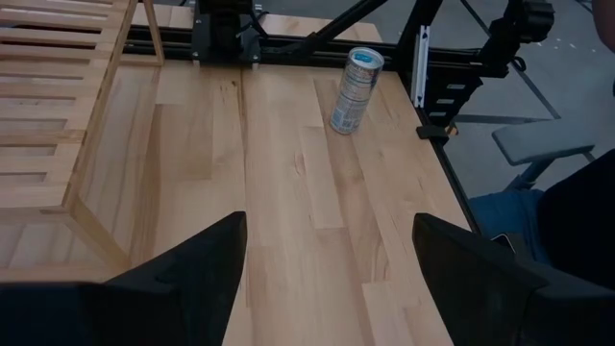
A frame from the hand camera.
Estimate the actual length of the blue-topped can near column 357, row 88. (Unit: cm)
14.1
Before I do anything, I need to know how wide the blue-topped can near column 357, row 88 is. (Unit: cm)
5.0
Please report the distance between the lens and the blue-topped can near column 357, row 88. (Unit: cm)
46.3
